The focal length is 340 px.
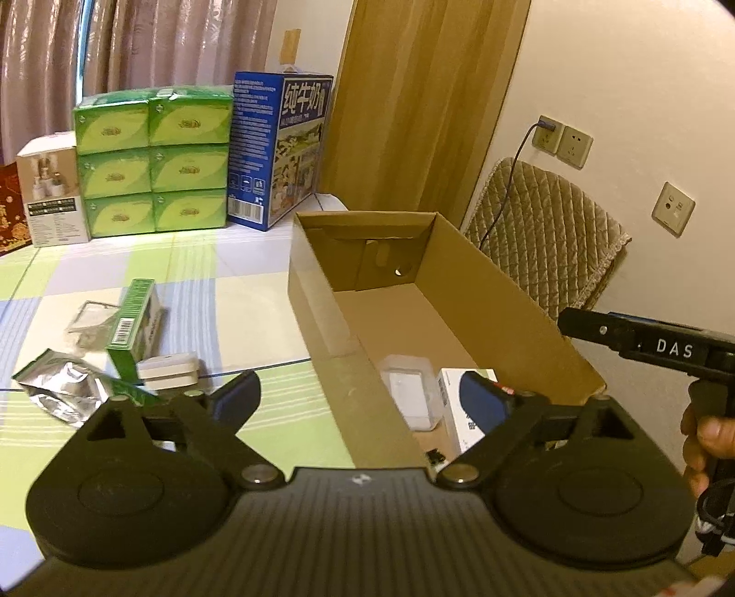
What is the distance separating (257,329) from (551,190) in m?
0.705

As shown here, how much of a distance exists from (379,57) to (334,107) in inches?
5.93

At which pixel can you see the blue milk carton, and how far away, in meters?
(280, 147), 0.515 meters

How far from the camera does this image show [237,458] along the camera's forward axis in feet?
0.210

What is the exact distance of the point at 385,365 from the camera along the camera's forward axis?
0.399 m

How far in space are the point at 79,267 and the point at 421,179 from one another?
801 mm

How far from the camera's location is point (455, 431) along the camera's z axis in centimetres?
32.3

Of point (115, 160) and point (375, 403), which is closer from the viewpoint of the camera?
point (375, 403)

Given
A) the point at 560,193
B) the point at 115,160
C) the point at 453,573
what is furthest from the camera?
the point at 560,193

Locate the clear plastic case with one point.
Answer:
(409, 390)

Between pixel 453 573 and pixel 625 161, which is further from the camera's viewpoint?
pixel 625 161

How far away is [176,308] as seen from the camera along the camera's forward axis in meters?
0.401

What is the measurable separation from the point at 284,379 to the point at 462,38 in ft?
2.705

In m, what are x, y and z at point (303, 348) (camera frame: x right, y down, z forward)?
(-0.069, 0.067, 0.402)

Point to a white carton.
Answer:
(459, 408)

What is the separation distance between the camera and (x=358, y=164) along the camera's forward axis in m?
0.752

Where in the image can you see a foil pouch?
[69,390]

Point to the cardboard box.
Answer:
(505, 294)

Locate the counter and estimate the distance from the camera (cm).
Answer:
[239, 321], 41.2 cm

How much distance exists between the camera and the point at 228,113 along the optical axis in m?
0.438

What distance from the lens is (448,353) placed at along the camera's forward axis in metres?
0.441

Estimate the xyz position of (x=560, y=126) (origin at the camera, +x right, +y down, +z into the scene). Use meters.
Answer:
(0.493, -0.410, 0.673)

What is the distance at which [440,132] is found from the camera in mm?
791
